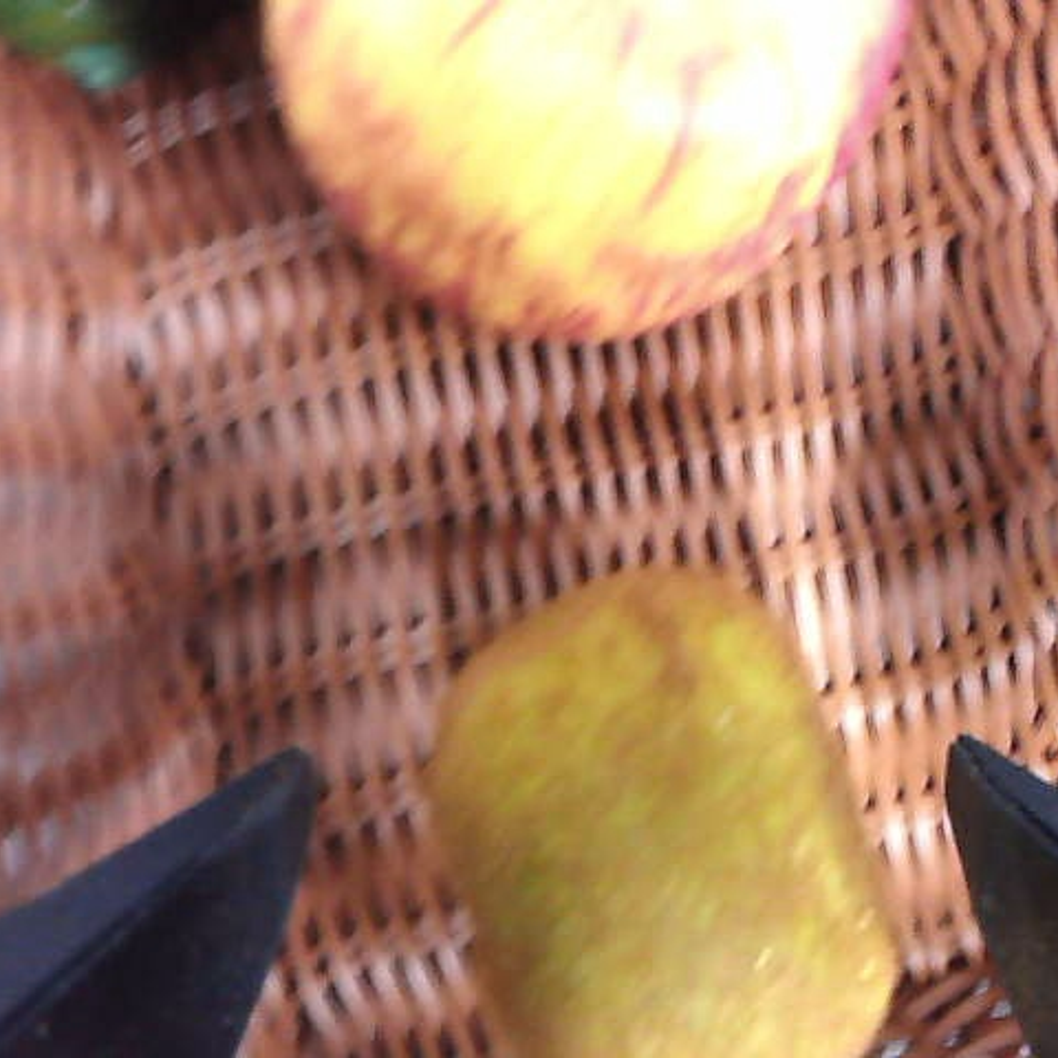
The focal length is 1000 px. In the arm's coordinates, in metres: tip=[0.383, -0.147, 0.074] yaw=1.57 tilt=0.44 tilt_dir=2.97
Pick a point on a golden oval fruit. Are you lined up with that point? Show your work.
Golden oval fruit: at (662, 827)
Spot straight below the gripper: (642, 770)
Error right in the picture ≈ 0.001 m
Error up in the picture ≈ -0.004 m
Picture right, in the arm's axes = (cos(yaw), sin(yaw)) = (cos(1.57), sin(1.57)) = (0.001, 1.000)
Picture up, in the arm's axes = (-sin(yaw), cos(yaw)) = (-1.000, 0.001)
Move = error right · picture right + error up · picture up = 0.001 · (0.001, 1.000) + (-0.004) · (-1.000, 0.001) = (0.004, 0.001) m
Target = tip + move = (0.383, -0.147) + (0.004, 0.001) = (0.387, -0.146) m
Distance to move = √(0.004² + 0.001²) = 0.004 m
Lined up (within 0.02 m)? 0.004 < 0.02, so yes
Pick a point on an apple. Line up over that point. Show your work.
Apple: at (576, 144)
Spot straight below the gripper: (642, 770)
Error right in the picture ≈ -0.009 m
Error up in the picture ≈ 0.064 m
Picture right, in the arm's axes = (cos(yaw), sin(yaw)) = (cos(1.57), sin(1.57)) = (0.001, 1.000)
Picture up, in the arm's axes = (-sin(yaw), cos(yaw)) = (-1.000, 0.001)
Move = error right · picture right + error up · picture up = -0.009 · (0.001, 1.000) + 0.064 · (-1.000, 0.001) = (-0.064, -0.009) m
Target = tip + move = (0.383, -0.147) + (-0.064, -0.009) = (0.319, -0.156) m
Distance to move = √((-0.064)² + (-0.009)²) = 0.065 m
Already lined up (within 0.02 m)? 0.065 ≥ 0.02, so no
